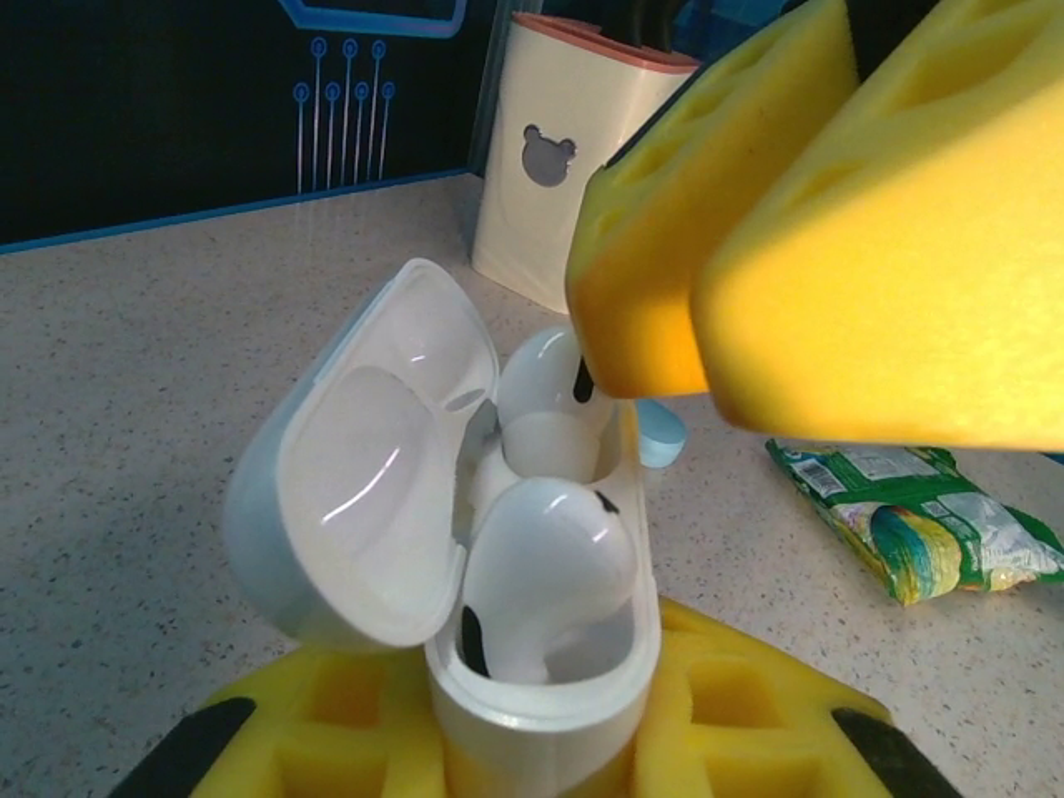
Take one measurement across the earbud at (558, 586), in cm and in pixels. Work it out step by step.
Physical size ≈ 1.4 cm
Opposite edges: (467, 564), (623, 603)
Apparent size = √((623 − 467)² + (603 − 564)²) = 161 px
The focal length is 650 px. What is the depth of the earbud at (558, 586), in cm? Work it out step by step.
Depth = focal length × physical size ÷ apparent size = 650 × 1.4 ÷ 161 = 5.7 cm
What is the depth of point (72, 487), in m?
0.295
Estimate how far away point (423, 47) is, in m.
0.681
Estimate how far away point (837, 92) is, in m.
0.084
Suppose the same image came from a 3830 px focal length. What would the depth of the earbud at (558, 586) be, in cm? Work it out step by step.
Depth = focal length × physical size ÷ apparent size = 3830 × 1.4 ÷ 161 = 33.3 cm
